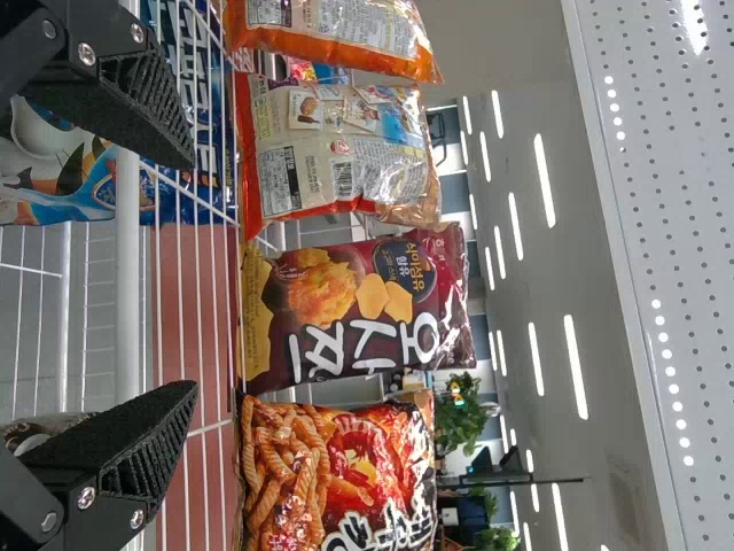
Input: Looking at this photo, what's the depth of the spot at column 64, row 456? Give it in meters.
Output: about 0.101 meters
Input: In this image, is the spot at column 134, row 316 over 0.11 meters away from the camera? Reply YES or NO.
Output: YES
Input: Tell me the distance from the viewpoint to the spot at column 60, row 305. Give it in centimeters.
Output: about 52.4 centimeters
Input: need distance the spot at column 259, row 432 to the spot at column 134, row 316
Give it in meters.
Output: about 0.142 meters
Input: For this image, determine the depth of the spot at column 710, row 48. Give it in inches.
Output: about 18.2 inches
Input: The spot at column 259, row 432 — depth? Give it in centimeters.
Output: about 34.0 centimeters
